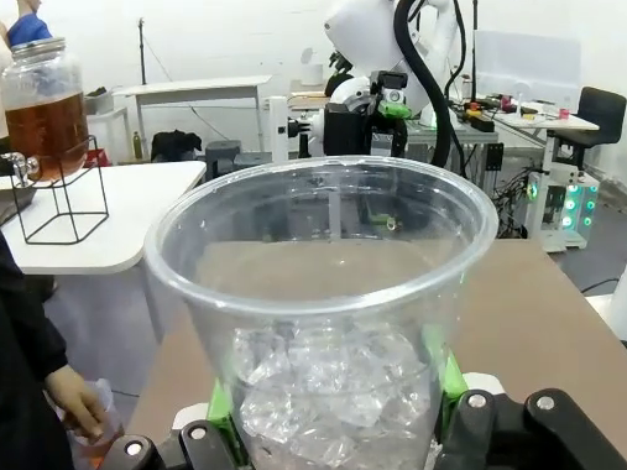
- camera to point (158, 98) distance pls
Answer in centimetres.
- Approx. 312.8 cm
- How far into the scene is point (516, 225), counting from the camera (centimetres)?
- Approx. 259.8 cm
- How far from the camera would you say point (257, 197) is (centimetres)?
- Approx. 14.1 cm
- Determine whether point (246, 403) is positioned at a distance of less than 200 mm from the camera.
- Yes
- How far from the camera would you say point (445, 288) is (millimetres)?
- Approx. 86 mm
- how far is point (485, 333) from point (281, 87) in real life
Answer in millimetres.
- Approx. 3484 mm
